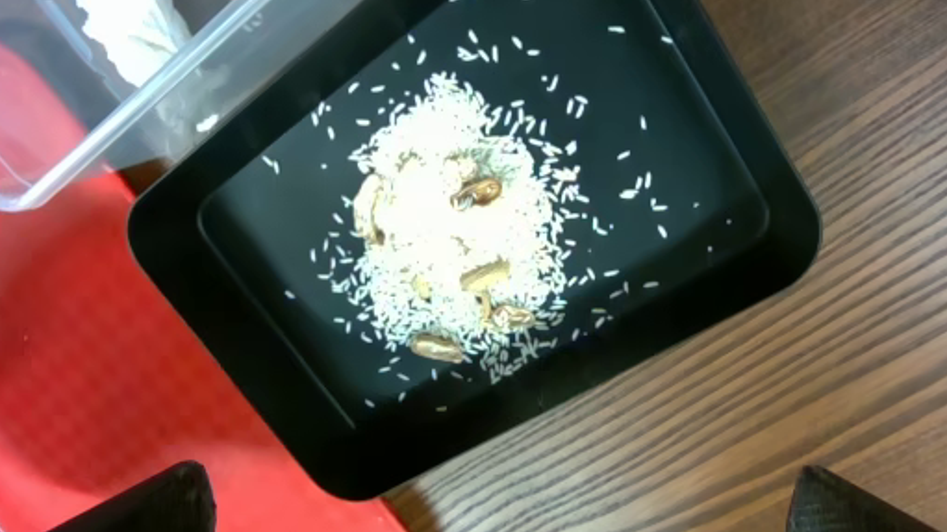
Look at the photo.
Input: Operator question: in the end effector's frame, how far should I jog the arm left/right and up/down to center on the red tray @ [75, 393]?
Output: 26.6 cm left; 15.2 cm down
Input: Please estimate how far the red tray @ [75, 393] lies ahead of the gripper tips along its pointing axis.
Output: about 23.2 cm
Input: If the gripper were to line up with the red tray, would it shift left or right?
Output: left
